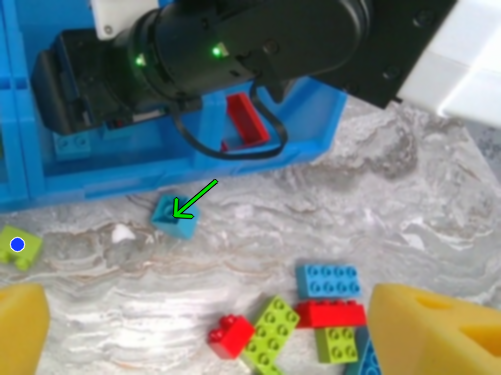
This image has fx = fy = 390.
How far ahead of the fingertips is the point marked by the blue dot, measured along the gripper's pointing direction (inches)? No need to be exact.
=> 7
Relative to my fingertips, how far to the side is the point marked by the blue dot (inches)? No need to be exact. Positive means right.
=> -6
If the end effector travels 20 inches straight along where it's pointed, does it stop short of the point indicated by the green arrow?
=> No.
